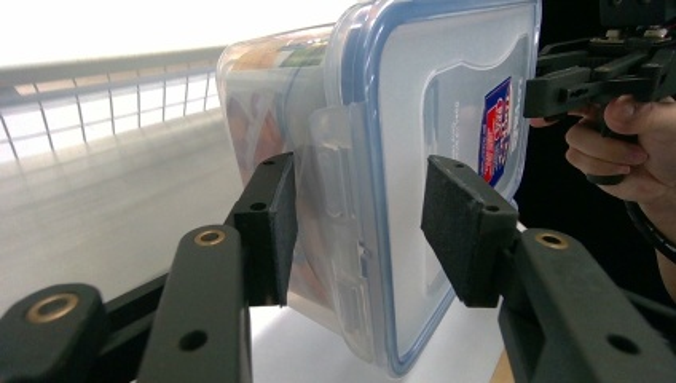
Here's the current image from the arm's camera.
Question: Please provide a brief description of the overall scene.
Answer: A translucent lidded box with blue edging stands on its side between the black jaws of a gripper in the foreground. A hand at the right operates a second black gripping device beside the box. Pale surfaces and a white grid-like structure are visible at the left, while the upper right background is dark.

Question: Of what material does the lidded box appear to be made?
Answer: The box appears to be made of translucent plastic.

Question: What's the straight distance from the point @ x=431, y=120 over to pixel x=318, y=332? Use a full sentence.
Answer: The 3D distance between the point @ x=431, y=120 and pixel x=318, y=332 comes to 22.7 centimeters.

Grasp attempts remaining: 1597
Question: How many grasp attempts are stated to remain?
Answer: There are 1597 grasp attempts remaining.

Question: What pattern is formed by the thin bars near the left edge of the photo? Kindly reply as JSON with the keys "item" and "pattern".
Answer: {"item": "thin bars", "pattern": "grid"}

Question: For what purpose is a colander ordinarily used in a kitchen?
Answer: A colander is ordinarily used to drain liquid from food such as cooked pasta or washed vegetables.

